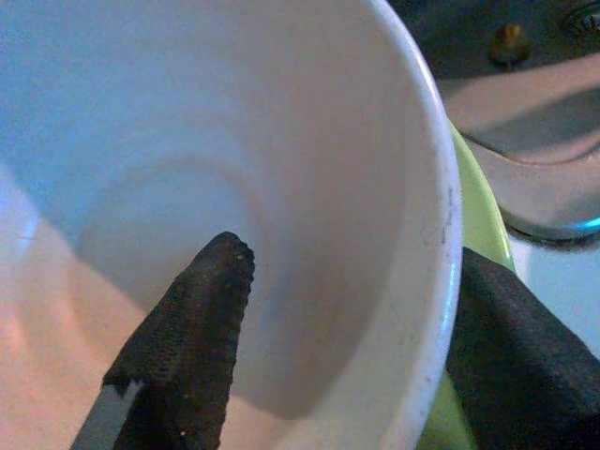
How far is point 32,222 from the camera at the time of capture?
0.126m

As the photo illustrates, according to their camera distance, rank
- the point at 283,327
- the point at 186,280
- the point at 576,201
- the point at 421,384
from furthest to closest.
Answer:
the point at 576,201 → the point at 283,327 → the point at 186,280 → the point at 421,384

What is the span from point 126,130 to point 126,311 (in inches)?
2.33

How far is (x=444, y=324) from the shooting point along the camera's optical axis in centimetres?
5.7

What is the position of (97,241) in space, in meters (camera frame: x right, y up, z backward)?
(-0.070, -0.004, -0.128)

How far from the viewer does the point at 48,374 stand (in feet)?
0.370

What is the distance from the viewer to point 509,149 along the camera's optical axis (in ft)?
0.544

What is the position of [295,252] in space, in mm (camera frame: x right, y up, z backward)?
(-2, -7, -117)

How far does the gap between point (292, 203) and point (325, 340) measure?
0.042 metres

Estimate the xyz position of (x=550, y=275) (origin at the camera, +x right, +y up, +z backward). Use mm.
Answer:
(86, -15, -130)

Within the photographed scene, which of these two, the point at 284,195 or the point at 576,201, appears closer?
the point at 284,195

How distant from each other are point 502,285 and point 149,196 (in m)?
0.109

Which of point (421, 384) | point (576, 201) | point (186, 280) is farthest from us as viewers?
point (576, 201)

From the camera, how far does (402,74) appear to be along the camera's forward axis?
67 mm

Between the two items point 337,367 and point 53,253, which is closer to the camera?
point 337,367

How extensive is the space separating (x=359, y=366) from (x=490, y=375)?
2.4 centimetres

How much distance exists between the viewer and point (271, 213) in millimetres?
121

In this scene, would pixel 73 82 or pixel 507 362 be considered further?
pixel 73 82

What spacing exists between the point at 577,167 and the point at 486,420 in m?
0.126

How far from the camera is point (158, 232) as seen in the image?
0.412 ft

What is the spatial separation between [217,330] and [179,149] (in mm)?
76

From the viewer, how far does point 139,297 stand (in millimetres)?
119

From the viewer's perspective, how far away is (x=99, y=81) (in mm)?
116
